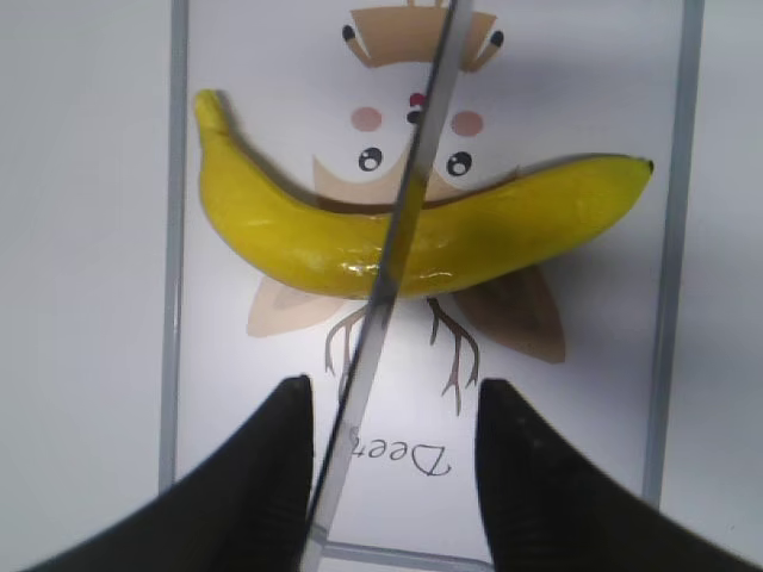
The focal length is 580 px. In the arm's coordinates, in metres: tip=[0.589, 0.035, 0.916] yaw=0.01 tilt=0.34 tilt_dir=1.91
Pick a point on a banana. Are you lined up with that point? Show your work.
Banana: at (502, 229)
Where the gripper would land: (426, 330)
Offset right in the picture ≈ 0.029 m
Offset up in the picture ≈ 0.044 m
Picture right, in the arm's axes = (cos(yaw), sin(yaw)) = (cos(0.01), sin(0.01)) = (1.000, 0.010)
Picture up, in the arm's axes = (-sin(yaw), cos(yaw)) = (-0.010, 1.000)
Move = offset right × picture right + offset up × picture up = 0.029 × (1.000, 0.010) + 0.044 × (-0.010, 1.000) = (0.029, 0.044) m
Target = tip + move = (0.589, 0.035) + (0.029, 0.044) = (0.618, 0.079) m
Distance to move = √(0.029² + 0.044²) = 0.053 m
Lined up (within 0.02 m)? 0.053 ≥ 0.02, so no
